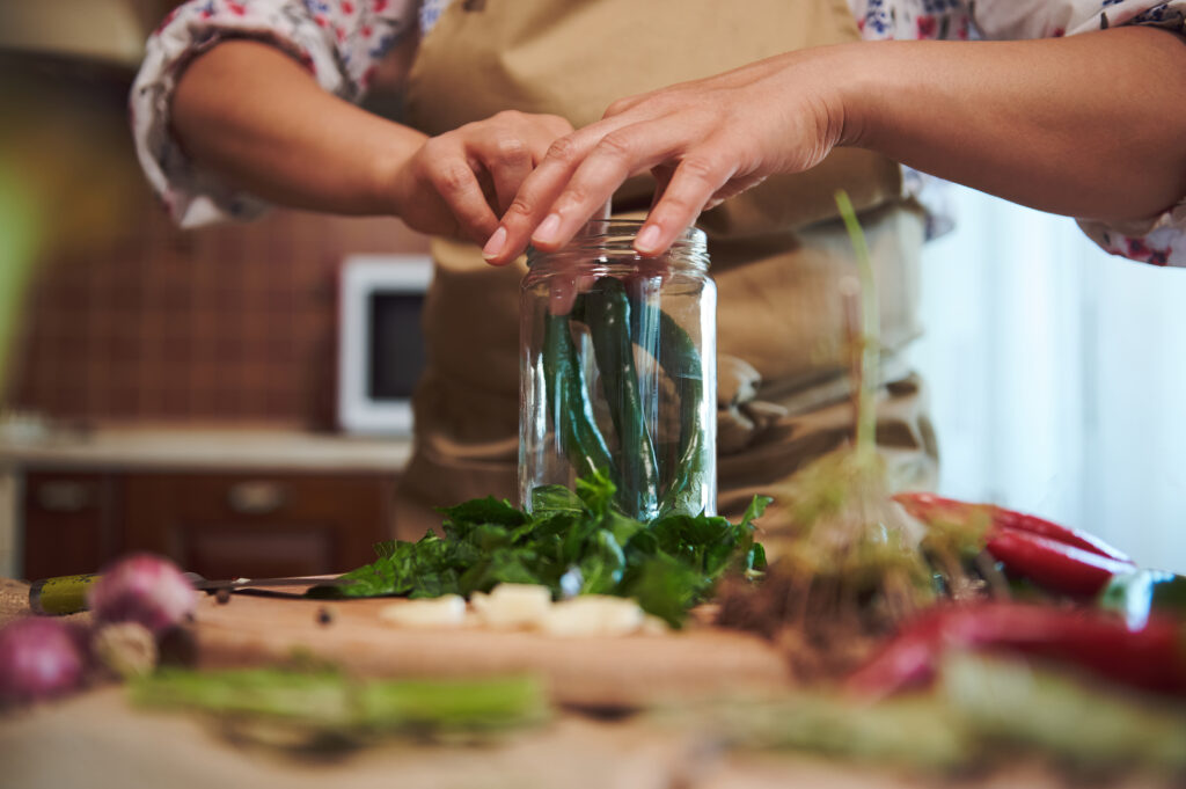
I'd like the real length of the clear glass jar at pixel (621, 372), please. In mm, please. No need to be exact. Spell it out.

one hundred forty-five millimetres

depth from camera for the clear glass jar at pixel (621, 372)
In mm, please. No need to be exact. Spell it out.

six hundred ninety-four millimetres

Give me the longest visible dimension of the chopped garlic clove at pixel (594, 618). In mm, please. No need to be exact. Spell it out.

thirty-seven millimetres

Give me the width of the chopped garlic clove at pixel (594, 618), please. In mm, please. No need to be exact. Spell it out.

fifteen millimetres

How far should the jaws open to grab the clear glass jar at pixel (621, 372) in mm? No need to be exact. Spell it out.

ninety-four millimetres

What's the distance from my viewpoint to the chopped garlic clove at pixel (594, 618) in mm? No need to be exact. Spell it out.

five hundred thirty millimetres

